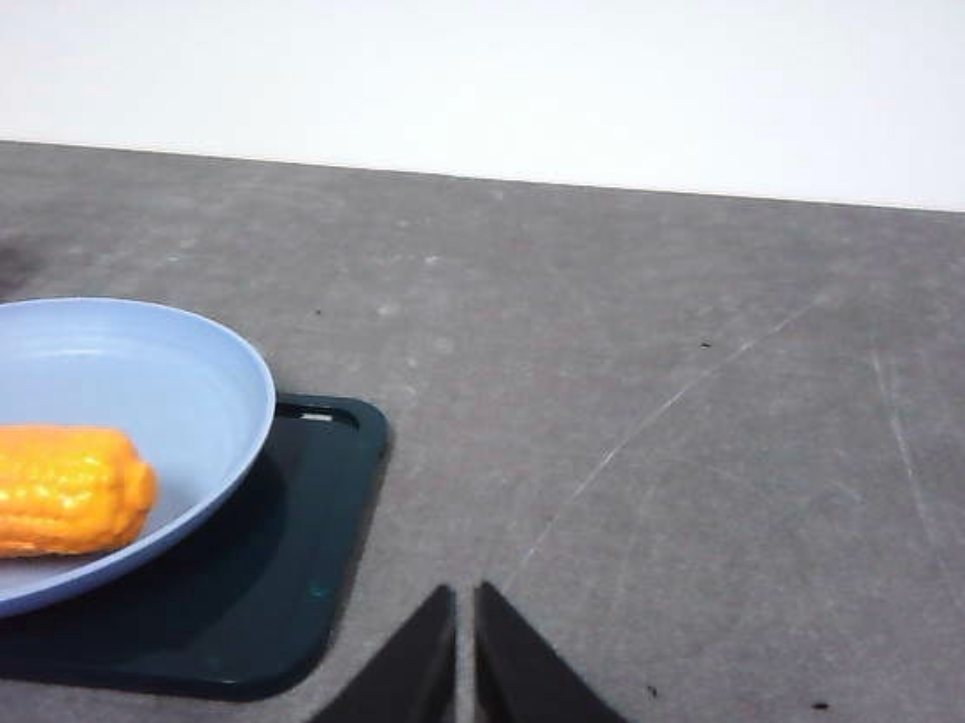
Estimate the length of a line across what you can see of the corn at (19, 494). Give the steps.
Actual size ~ 4.4 cm
Edge pixels: (15, 427), (24, 558)
Apparent size = sqrt((24 - 15)**2 + (558 - 427)**2) = 131 px
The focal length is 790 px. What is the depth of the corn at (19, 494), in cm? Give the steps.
Depth = focal length * actual size / apparent size = 790 * 4.4 / 131 = 26.5 cm
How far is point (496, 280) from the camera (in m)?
0.510
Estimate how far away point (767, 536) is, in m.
0.314
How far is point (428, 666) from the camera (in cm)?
9.3
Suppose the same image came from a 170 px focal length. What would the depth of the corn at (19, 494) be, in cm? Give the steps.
Depth = focal length * actual size / apparent size = 170 * 4.4 / 131 = 5.7 cm
